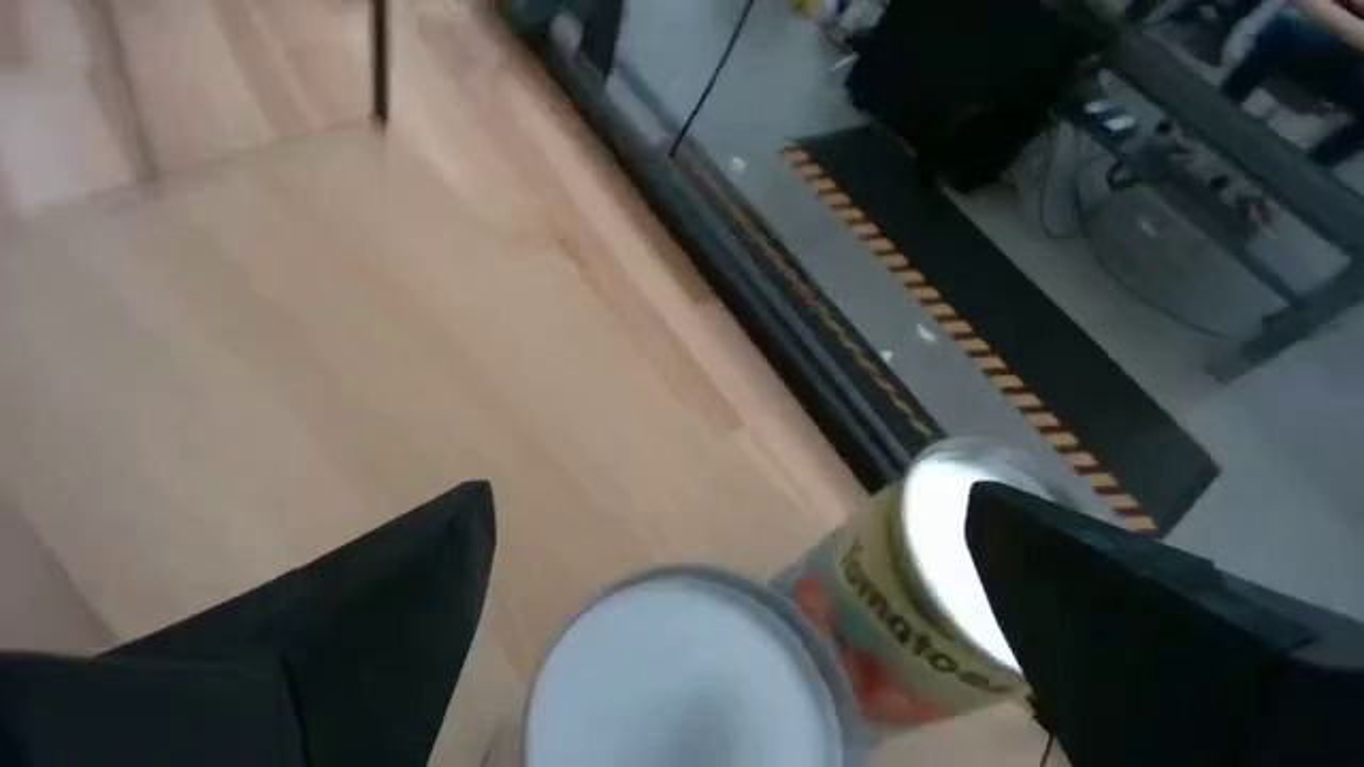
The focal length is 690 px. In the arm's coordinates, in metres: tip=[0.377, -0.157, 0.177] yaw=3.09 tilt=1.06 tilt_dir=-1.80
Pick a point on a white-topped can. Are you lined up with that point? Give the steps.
White-topped can: at (678, 672)
Where the gripper would land, going straight down: (660, 610)
Offset right in the picture ≈ 0.005 m
Offset up in the picture ≈ -0.012 m
Picture right, in the arm's axes = (cos(yaw), sin(yaw)) = (cos(3.09), sin(3.09)) = (-0.999, 0.052)
Picture up, in the arm's axes = (-sin(yaw), cos(yaw)) = (-0.052, -0.999)
Move = offset right × picture right + offset up × picture up = 0.005 × (-0.999, 0.052) + (-0.012) × (-0.052, -0.999) = (-0.004, 0.012) m
Target = tip + move = (0.377, -0.157) + (-0.004, 0.012) = (0.373, -0.145) m
Length of the move = √((-0.004)² + 0.012²) = 0.013 m
Lined up (within 0.02 m)? 0.013 < 0.02, so yes
